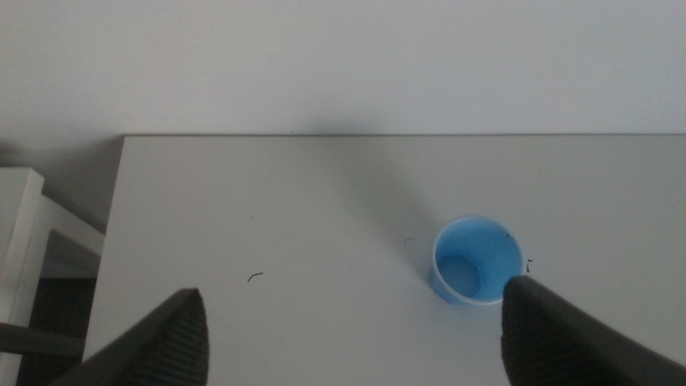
Operator: Left of the end effector or right of it, where's the cup? Tell me briefly.
Robot: Pretty sure it's right.
Operator: What forward distance along the approach axis separates the fingertips from the cup? Tell me briefly.
Robot: It's 12 inches.
